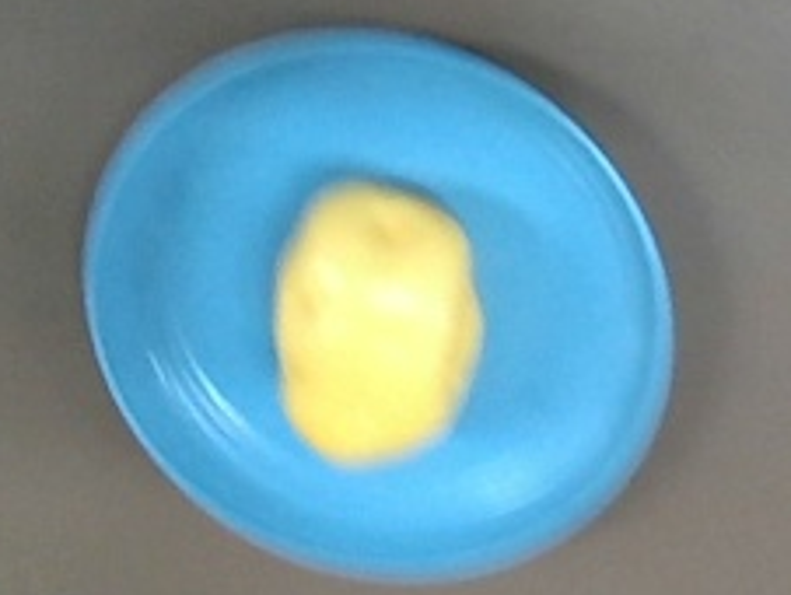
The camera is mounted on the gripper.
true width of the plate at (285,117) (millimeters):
200
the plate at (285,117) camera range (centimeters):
45
